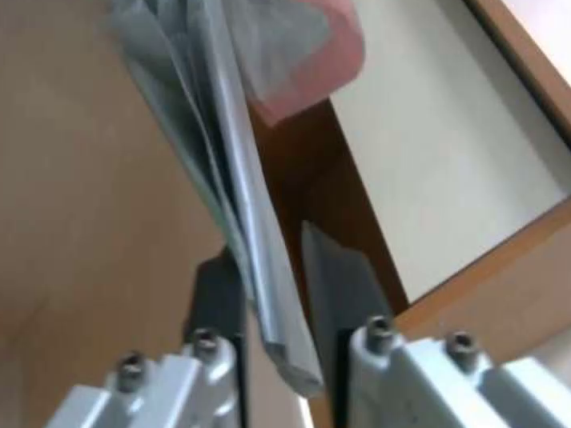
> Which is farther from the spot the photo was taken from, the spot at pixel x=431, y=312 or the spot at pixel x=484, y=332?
spot at pixel x=484, y=332
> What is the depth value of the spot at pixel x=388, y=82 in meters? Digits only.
0.414
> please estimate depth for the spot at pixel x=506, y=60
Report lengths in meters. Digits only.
0.349
